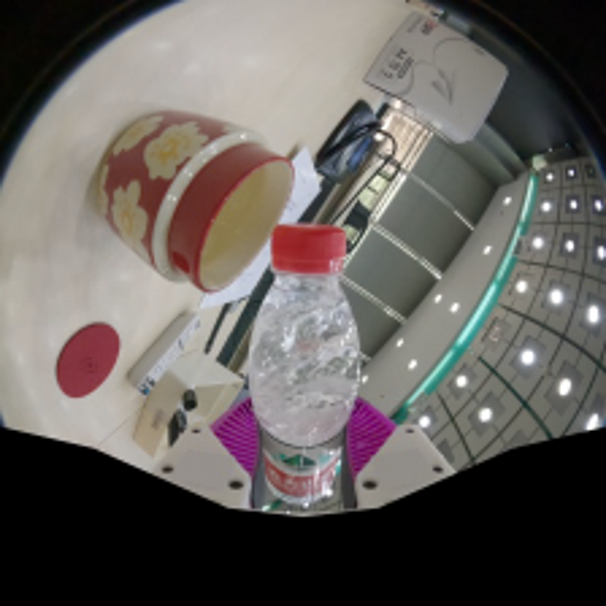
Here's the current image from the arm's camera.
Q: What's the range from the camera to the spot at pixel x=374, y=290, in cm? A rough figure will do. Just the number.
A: 511
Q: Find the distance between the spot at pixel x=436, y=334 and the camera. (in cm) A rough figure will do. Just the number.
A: 353
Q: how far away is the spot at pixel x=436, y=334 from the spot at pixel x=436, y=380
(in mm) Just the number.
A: 955
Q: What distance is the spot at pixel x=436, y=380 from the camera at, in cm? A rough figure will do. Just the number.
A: 285
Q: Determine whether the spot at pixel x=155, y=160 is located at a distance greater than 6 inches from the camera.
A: no
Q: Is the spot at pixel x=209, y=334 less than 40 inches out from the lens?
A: yes
